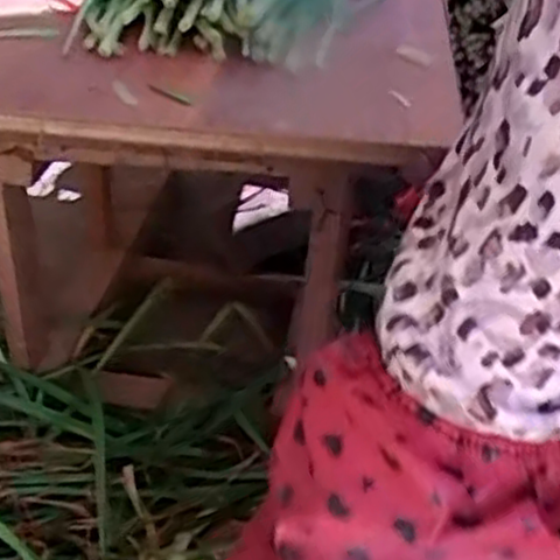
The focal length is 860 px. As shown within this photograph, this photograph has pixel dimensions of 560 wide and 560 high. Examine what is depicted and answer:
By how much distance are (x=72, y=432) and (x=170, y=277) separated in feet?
0.730

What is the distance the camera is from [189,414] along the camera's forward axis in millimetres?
682

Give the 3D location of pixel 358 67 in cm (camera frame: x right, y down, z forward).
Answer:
(5.8, -15.7, 64.7)

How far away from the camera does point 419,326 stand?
0.965 feet

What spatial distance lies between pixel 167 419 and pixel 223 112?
0.864 feet

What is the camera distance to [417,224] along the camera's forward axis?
30.8 centimetres

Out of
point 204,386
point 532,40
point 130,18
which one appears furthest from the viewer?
point 204,386

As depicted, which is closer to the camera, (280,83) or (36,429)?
(280,83)

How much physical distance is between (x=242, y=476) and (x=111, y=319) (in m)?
0.199

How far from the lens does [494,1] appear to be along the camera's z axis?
0.980 meters

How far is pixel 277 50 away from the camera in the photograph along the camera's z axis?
63.2 centimetres

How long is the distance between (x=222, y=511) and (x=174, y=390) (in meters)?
0.127

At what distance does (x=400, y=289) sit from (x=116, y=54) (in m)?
0.372

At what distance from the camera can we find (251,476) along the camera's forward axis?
64.4 cm

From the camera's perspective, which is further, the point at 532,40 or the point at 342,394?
the point at 342,394

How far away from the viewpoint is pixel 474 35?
39.33 inches

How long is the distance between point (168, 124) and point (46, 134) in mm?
79

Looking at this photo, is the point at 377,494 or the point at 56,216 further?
the point at 56,216

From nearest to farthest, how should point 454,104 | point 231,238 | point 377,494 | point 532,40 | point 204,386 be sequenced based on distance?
point 532,40 < point 377,494 < point 454,104 < point 204,386 < point 231,238

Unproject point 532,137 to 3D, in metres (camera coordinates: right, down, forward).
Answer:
(0.073, -0.041, 0.255)

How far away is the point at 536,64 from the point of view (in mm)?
252

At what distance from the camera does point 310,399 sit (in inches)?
12.34

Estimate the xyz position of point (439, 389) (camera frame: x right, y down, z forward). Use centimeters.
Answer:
(5.2, 3.6, 28.1)
